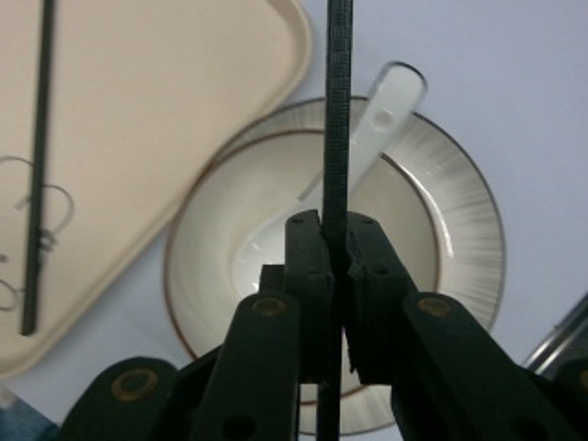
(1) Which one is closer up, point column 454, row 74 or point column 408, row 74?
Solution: point column 408, row 74
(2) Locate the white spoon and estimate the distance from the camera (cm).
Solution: column 383, row 111, 15 centimetres
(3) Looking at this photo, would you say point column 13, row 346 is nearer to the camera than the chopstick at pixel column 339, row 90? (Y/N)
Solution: N
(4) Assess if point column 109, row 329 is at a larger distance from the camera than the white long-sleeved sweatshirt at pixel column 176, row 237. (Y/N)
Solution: I don't see a white long-sleeved sweatshirt.
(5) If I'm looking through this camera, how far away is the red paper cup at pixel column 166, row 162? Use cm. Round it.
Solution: I can't see the red paper cup here.
